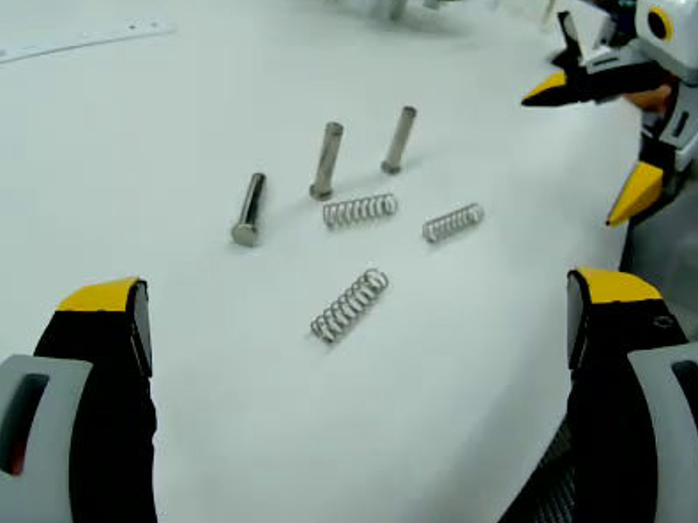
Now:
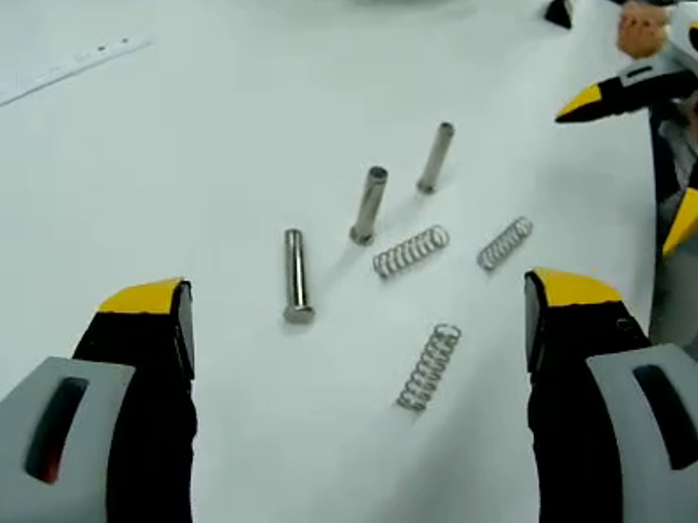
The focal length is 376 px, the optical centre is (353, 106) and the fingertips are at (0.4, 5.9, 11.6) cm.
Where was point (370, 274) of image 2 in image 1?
[318, 222]
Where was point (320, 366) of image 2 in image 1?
[255, 284]
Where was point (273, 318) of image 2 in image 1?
[222, 239]
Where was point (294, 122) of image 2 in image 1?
[286, 104]
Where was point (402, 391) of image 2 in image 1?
[317, 321]
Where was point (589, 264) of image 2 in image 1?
[539, 256]
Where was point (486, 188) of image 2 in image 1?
[448, 176]
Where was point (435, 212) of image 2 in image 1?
[392, 186]
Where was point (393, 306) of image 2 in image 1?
[332, 250]
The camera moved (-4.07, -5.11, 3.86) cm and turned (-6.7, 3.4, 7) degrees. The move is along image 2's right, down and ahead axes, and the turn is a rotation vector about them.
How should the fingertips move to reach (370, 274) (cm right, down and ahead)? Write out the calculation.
Same point in image 1: (318, 222)
Lens distortion: too large to triangulate
Depth by eye: about 21.5 cm
Right of the camera: about 1.1 cm
Down from the camera: about 10.4 cm
Offset = (right, down, depth) - fingertips = (1.1, 10.4, 21.5) - (0.4, 5.9, 11.6) = (0.7, 4.5, 9.9) cm
Would closing now pinch that exact spot? no
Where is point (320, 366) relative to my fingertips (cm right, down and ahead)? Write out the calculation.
Same point in image 1: (255, 284)
Lens distortion: too large to triangulate
Depth by eye: about 16.1 cm
Right of the camera: about -1.7 cm
Down from the camera: about 13.5 cm
Offset = (right, down, depth) - fingertips = (-1.7, 13.5, 16.1) - (0.4, 5.9, 11.6) = (-2.1, 7.6, 4.5) cm
Would closing now pinch that exact spot? no
